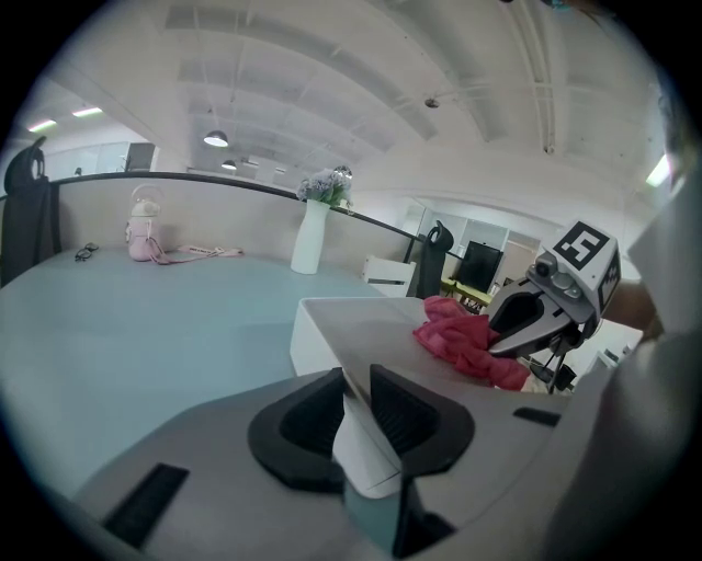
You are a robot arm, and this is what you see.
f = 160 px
Q1. Quick check: how far is point (377, 216) from point (215, 180)?
A: 6846mm B: 4150mm
A1. B

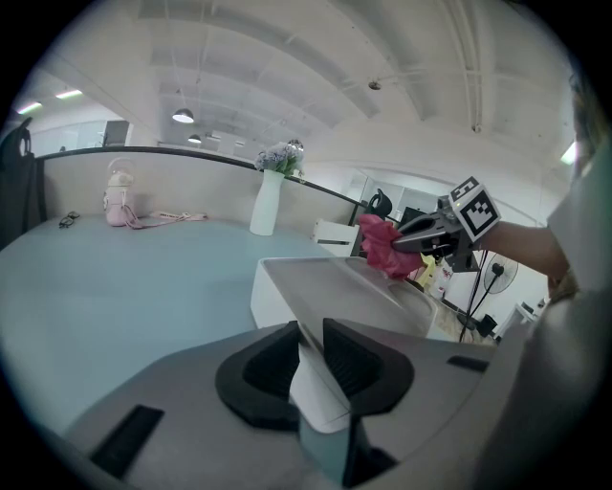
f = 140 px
Q2. Quick check: how far is point (330, 120) from point (426, 142)?
A: 1752mm B: 3865mm C: 2602mm D: 1179mm
A2. C

